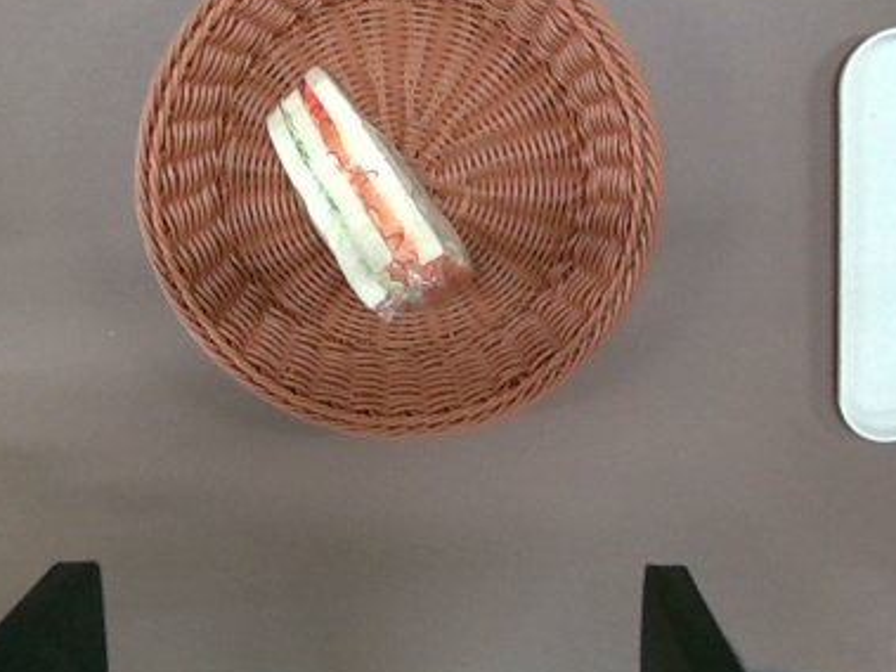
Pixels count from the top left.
L/R offset from the gripper to the sandwich ... Left 0.027 m.
the basket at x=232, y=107 position wrt fingertips ... Left 0.112 m, up 0.092 m and forward 0.397 m.
remaining stroke from the gripper tips to the sandwich ... 0.319 m.
